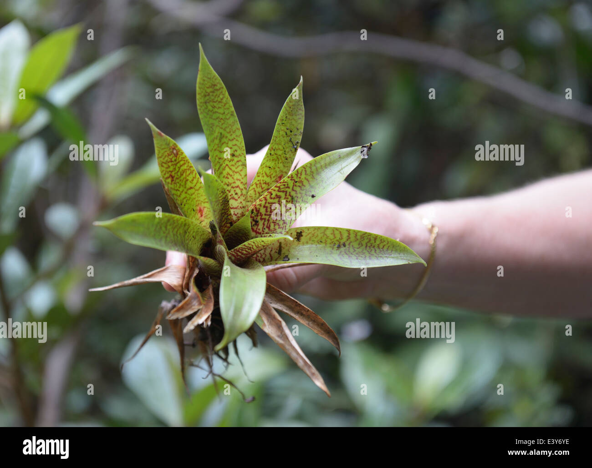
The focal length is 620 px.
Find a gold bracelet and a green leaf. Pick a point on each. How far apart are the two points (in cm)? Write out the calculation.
Gold bracelet: at (425, 274), depth ≈ 44.3 cm
Green leaf: at (222, 136), depth ≈ 34.0 cm
Gap in the image plane ≈ 15.5 cm
Depth gap = 44.3 - 34.0 = 10.3 cm
Straight-line distance = √(gap in the image plane² + depth gap²) = √(15.5² + 10.3²) = 18.6 cm
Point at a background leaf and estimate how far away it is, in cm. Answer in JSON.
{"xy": [44, 67], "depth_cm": 50.5}
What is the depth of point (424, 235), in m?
0.440
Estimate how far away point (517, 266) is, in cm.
48.0
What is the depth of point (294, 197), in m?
0.341
